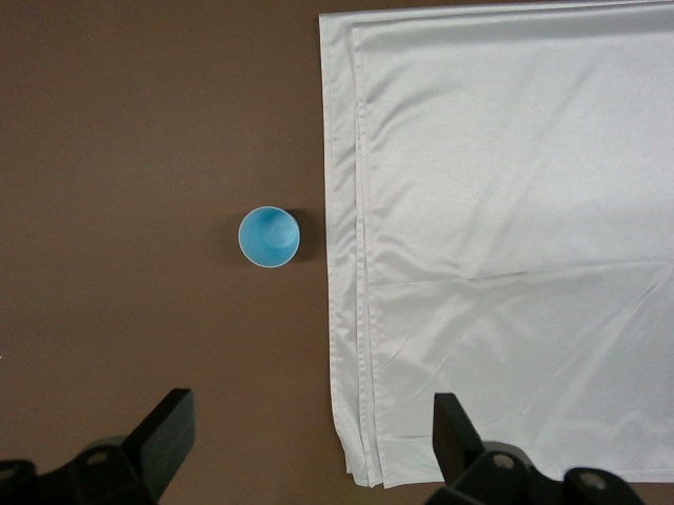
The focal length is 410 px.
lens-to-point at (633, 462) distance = 0.640 metres
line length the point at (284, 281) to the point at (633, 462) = 0.618 metres
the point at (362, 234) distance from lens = 0.586 metres
